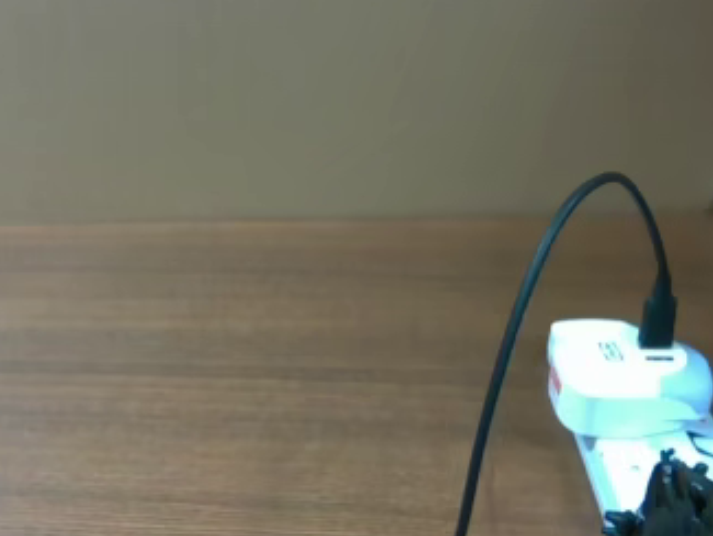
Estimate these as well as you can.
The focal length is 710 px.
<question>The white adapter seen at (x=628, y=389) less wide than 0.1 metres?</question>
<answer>Yep.</answer>
